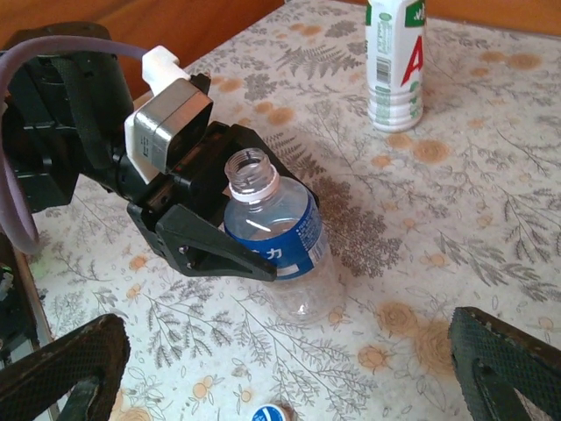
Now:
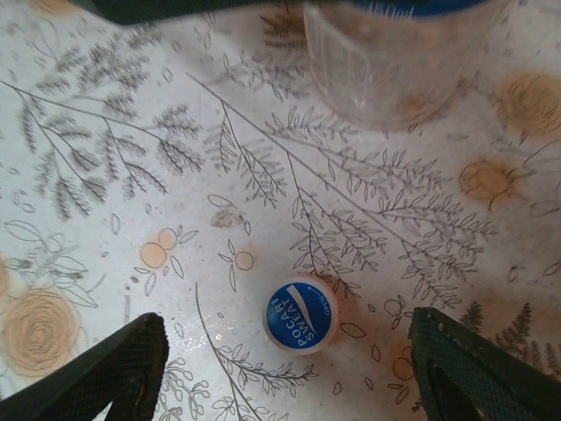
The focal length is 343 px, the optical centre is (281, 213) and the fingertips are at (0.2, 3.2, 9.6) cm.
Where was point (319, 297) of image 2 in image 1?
[279, 417]
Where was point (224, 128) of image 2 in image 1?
[245, 323]
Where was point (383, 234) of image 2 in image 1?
[318, 385]
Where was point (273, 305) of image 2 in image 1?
[255, 418]
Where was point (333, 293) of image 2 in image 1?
[289, 417]
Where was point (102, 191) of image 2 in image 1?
[179, 353]
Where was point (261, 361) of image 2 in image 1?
out of view
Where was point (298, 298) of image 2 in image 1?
[268, 416]
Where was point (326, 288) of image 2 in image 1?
[285, 414]
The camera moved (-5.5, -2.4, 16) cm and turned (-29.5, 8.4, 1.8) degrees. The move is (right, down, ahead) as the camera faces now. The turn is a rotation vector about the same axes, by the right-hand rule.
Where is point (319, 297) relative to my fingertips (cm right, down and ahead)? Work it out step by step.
Same point in image 1: (279, 417)
Lens distortion: small
Corrected for the turn = (279, 417) rotated by (29.5, -8.4, -1.8) degrees = (234, 222)
Shift in x = 234 - 319 = -85 px
Pixels from centre = 234 - 281 = -47 px
Depth = (focal length * move right - pixels from centre * move ahead) / shift = (343 * (-5.5) - (-47) * 16) / (-85) = (-1886.5 - (-752)) / (-85) = -1134.5 / (-85) = 13.3 cm
Right of the camera = (x - centre x) * depth / focal length = (319 - 281) * 13.3 / 343 = 1.5 cm
Down from the camera = (y - centre y) * depth / focal length = (297 - 213) * 13.3 / 343 = 3.3 cm
From the fingertips = (right, down, depth) - fingertips = (1.5, 3.3, 13.3) - (0.2, 3.2, 9.6) = (1.3, 0.1, 3.7) cm
If I closed now, would that point be between the fingertips? no
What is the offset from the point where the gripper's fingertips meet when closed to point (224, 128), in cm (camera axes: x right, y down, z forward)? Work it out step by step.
Same point in image 1: (245, 323)
Lens distortion: small
Corrected for the turn = (245, 323) rotated by (29.5, -8.4, -1.8) degrees = (194, 144)
Shift in x = 194 - 224 = -30 px
Pixels from centre = 194 - 281 = -87 px
Depth = (focal length * move right - pixels from centre * move ahead) / shift = (343 * (-5.5) - (-87) * 16) / (-30) = (-1886.5 - (-1392)) / (-30) = -494.5 / (-30) = 16.5 cm
Right of the camera = (x - centre x) * depth / focal length = (224 - 281) * 16.5 / 343 = -2.7 cm
Down from the camera = (y - centre y) * depth / focal length = (128 - 213) * 16.5 / 343 = -4.1 cm
From the fingertips = (right, down, depth) - fingertips = (-2.7, -4.1, 16.5) - (0.2, 3.2, 9.6) = (-2.9, -7.3, 6.9) cm
If I closed now, would that point be between the fingertips? no
